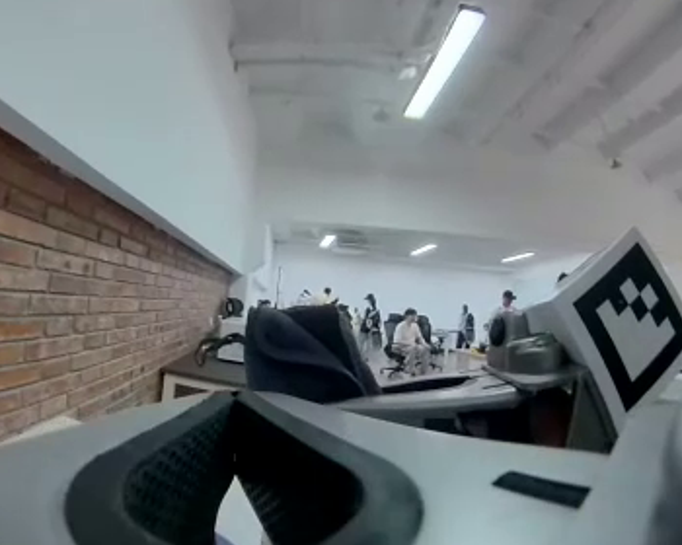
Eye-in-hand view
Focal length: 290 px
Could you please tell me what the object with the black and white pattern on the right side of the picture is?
It is a white box-like object with a black and white square marker on its face.

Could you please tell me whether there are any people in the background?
Yes, there are several.

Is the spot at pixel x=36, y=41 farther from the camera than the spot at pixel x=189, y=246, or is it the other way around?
spot at pixel x=189, y=246

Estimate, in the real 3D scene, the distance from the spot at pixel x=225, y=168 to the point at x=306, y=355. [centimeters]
188.9

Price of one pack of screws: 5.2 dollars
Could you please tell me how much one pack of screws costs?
One pack of screws costs 5.2 dollars.

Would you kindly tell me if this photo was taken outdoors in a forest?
No, it was taken inside a room.

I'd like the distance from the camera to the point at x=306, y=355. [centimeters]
16.4

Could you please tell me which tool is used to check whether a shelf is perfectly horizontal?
A spirit level.

